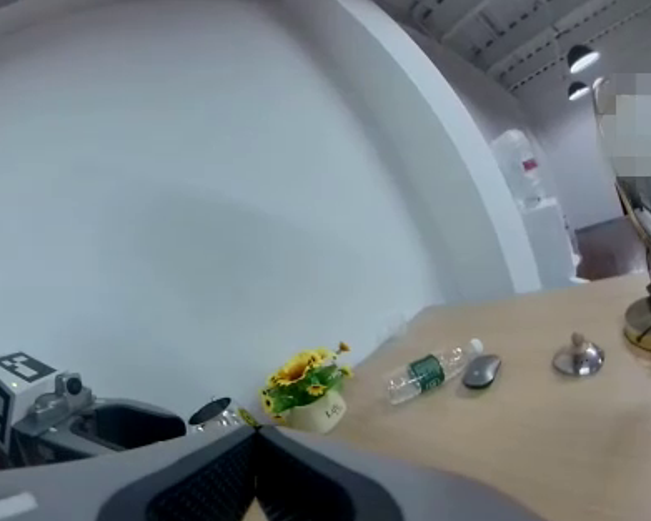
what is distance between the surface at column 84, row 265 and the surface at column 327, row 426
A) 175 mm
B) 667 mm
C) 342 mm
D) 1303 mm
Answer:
B) 667 mm
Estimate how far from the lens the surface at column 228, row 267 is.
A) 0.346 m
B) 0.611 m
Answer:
B) 0.611 m
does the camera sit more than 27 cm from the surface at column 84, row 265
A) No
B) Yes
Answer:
B) Yes
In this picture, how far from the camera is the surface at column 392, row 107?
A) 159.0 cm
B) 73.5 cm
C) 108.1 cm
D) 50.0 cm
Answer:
C) 108.1 cm
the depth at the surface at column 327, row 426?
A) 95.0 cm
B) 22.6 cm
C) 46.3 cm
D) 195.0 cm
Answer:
C) 46.3 cm
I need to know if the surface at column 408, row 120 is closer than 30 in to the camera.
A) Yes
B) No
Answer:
B) No
